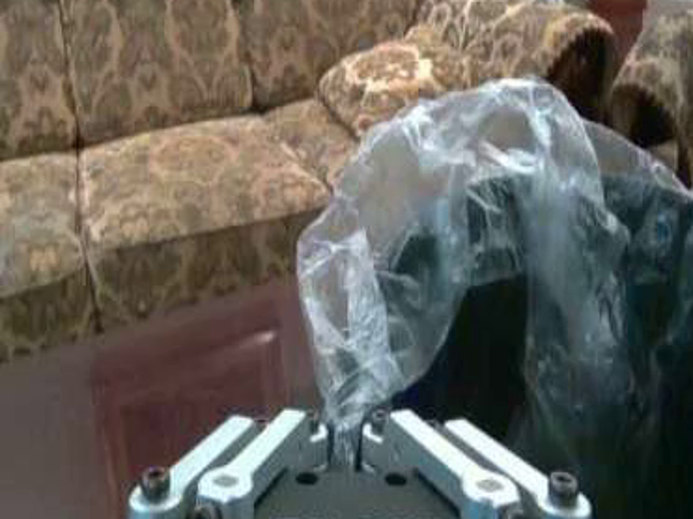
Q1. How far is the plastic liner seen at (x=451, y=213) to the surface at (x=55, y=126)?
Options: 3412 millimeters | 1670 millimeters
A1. 1670 millimeters

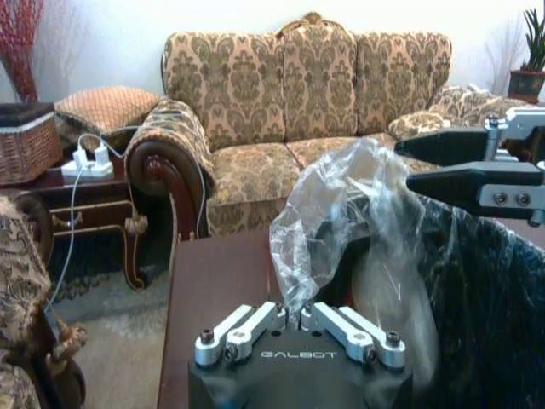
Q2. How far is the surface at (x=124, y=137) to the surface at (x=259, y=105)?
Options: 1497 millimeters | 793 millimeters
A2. 793 millimeters

